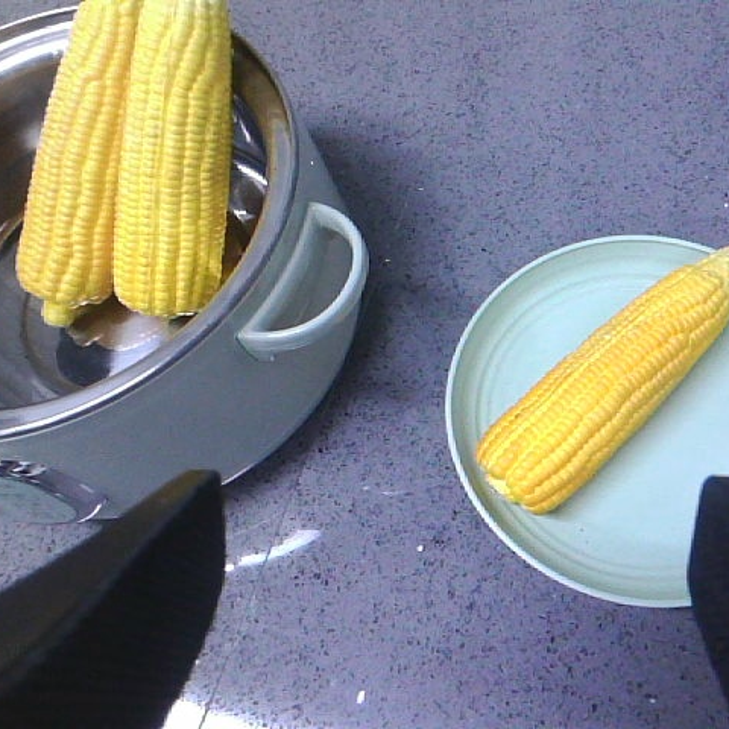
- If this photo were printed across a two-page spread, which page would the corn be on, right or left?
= right
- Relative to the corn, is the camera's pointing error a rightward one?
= no
